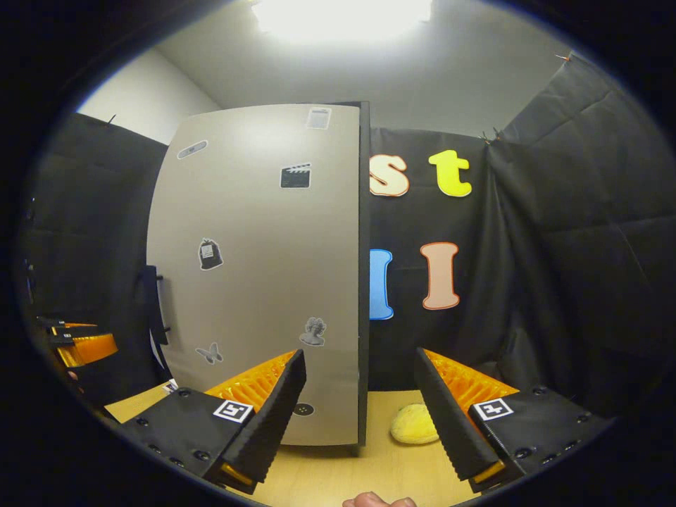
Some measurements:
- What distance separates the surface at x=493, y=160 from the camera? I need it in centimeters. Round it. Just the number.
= 86
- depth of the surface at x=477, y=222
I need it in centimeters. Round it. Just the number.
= 89
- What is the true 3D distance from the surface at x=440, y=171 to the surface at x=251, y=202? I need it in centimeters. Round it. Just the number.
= 93
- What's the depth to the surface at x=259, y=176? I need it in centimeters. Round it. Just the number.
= 33
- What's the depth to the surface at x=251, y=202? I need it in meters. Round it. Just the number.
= 0.33
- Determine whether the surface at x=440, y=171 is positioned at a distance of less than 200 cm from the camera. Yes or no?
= Yes.
